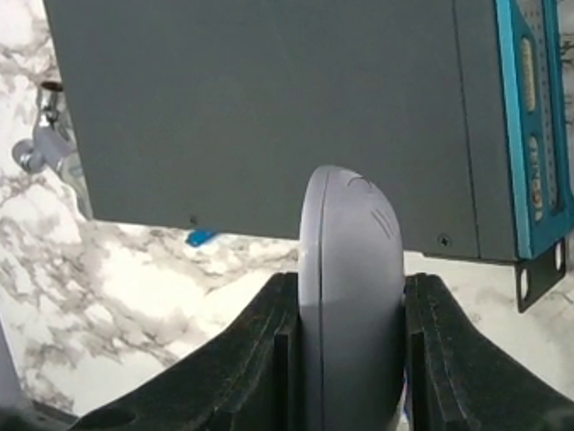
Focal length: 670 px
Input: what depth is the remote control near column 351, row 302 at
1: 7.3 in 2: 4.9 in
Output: 2
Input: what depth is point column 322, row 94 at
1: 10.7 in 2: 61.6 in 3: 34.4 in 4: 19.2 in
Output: 1
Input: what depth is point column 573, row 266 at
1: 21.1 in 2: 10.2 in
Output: 2
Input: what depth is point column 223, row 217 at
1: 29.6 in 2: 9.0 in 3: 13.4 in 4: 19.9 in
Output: 3
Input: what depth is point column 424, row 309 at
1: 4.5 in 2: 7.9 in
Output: 1
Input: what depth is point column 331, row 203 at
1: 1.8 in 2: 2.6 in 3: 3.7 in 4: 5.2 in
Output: 4
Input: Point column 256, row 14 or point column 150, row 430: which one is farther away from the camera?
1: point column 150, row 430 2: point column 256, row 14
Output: 2
